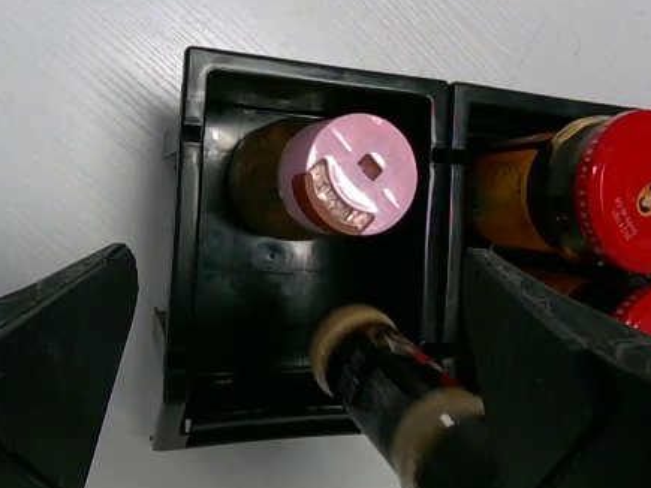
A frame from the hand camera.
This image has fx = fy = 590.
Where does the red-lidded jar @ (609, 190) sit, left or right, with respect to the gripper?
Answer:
right
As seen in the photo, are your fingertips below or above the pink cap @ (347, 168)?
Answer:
below
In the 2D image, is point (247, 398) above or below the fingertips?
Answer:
below
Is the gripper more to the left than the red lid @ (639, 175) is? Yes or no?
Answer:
yes
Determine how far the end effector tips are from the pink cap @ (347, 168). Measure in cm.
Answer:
7.9 centimetres
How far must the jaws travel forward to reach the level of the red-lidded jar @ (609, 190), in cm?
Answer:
6.3 centimetres
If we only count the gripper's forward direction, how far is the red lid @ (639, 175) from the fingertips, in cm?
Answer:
7.1 centimetres
